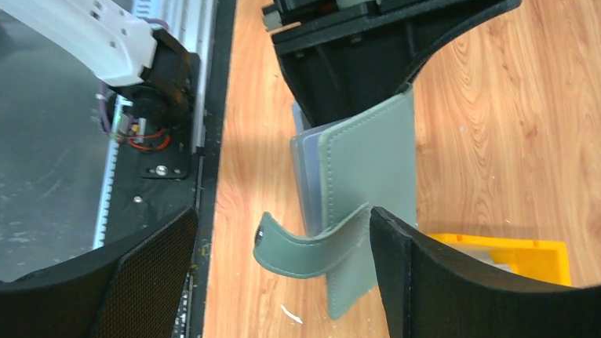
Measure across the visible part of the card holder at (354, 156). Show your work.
Actual span ≈ 10.1 cm
Edge pixels: (292, 277), (412, 90)
Apparent span = √((412 - 292)² + (277 - 90)²) = 222 px
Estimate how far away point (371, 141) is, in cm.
14.6
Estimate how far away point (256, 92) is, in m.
0.513
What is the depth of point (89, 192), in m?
0.464
